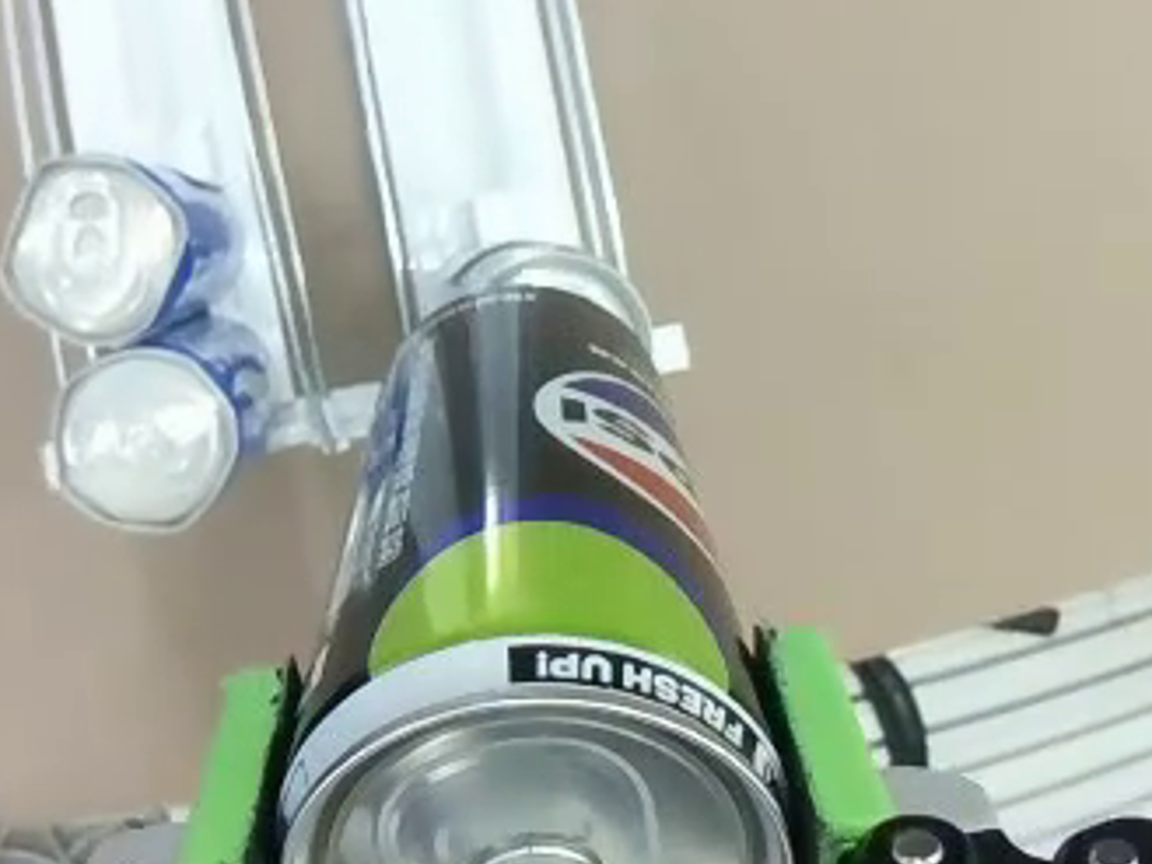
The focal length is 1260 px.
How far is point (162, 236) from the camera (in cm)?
32.9
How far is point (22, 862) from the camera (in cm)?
139.2
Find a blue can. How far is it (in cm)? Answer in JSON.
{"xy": [155, 421], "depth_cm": 33.3}
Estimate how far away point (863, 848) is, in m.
0.10
